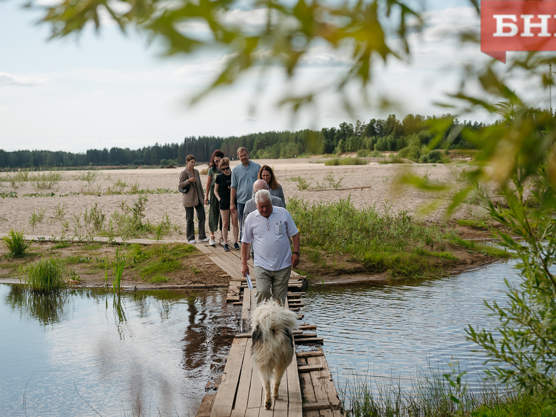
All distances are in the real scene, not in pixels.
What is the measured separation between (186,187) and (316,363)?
7.06 m

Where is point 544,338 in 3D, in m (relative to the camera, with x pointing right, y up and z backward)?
(1.86, -0.91, -3.45)

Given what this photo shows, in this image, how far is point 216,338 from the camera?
7908 millimetres

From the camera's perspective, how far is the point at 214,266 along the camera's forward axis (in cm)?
1211

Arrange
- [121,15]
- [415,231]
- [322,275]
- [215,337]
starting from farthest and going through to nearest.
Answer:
[415,231], [322,275], [215,337], [121,15]

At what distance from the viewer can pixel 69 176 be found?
142ft

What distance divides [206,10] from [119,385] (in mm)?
6200

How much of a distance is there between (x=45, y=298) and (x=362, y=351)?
741cm

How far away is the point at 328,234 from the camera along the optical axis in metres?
13.7

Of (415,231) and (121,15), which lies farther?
(415,231)

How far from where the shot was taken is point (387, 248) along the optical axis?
44.1 feet

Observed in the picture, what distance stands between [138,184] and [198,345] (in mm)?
28624

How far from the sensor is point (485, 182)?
1324 mm

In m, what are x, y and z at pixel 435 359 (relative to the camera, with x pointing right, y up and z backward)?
(2.17, -2.08, -6.84)

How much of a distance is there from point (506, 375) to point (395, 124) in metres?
2.86

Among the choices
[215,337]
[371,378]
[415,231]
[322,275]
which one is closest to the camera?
[371,378]

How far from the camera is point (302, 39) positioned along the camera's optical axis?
130cm

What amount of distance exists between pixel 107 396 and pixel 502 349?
462 cm

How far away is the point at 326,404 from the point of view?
4.76 m

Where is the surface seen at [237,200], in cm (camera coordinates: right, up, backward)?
(-81, 16, -1000)

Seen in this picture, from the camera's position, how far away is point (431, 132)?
158 cm

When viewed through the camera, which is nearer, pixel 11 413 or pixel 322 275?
pixel 11 413

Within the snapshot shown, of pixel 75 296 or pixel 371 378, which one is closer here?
pixel 371 378
